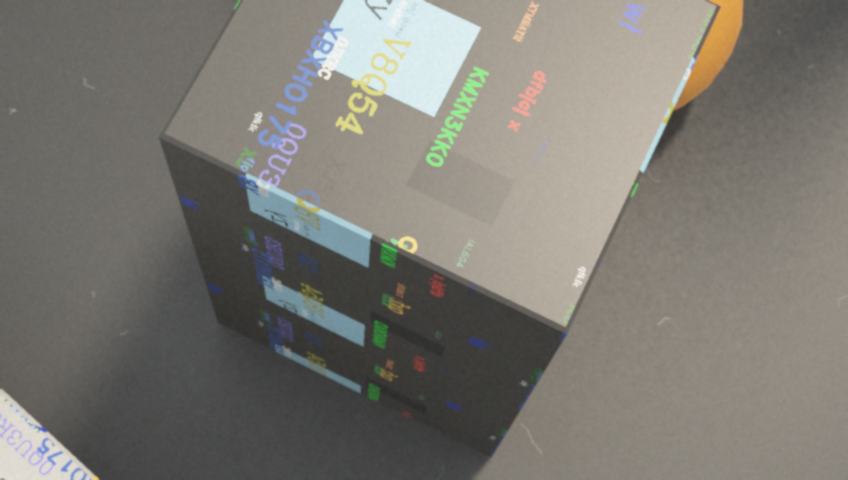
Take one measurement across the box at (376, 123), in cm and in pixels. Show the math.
Real size: about 7.6 cm
Edge pixels: (212, 46), (613, 235)
Size in the image = sqrt((613 - 212)^2 + (235 - 46)^2) = 443 px
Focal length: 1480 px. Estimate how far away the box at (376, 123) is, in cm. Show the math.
Depth = focal length * real size / size in the image = 1480 * 7.6 / 443 = 25.4 cm
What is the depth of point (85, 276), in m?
0.374
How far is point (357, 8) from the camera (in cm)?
25.8
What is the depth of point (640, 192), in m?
0.389
